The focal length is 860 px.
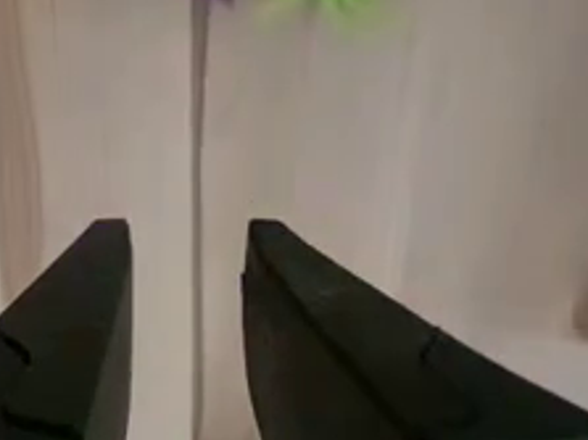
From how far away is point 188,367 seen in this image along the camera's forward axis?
199mm

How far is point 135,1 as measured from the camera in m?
0.154

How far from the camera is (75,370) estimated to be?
67 millimetres

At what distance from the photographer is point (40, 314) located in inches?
2.99

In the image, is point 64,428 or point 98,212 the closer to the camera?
point 64,428

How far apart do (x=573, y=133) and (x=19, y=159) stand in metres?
0.107

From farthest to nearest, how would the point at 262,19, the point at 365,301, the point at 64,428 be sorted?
the point at 262,19, the point at 365,301, the point at 64,428

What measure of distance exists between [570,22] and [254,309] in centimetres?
9.1

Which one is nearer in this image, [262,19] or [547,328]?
[262,19]

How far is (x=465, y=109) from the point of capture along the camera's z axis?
0.167 meters

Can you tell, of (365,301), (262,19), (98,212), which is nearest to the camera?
(365,301)

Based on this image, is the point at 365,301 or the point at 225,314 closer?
the point at 365,301

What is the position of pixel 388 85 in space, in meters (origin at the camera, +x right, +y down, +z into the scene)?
(0.017, -0.025, 0.164)

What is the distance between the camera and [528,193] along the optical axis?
177mm

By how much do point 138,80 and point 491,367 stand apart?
0.105 meters

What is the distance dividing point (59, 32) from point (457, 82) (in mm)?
75

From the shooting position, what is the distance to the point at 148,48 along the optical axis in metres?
0.159

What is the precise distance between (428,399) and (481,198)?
0.368 ft

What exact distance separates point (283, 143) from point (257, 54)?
0.019 metres

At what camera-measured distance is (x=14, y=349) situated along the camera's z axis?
0.069 m

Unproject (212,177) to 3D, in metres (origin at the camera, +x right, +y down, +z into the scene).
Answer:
(-0.017, -0.009, 0.173)

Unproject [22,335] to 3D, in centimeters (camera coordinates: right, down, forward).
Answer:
(-2.3, 1.0, 7.2)

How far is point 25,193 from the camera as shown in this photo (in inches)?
6.88
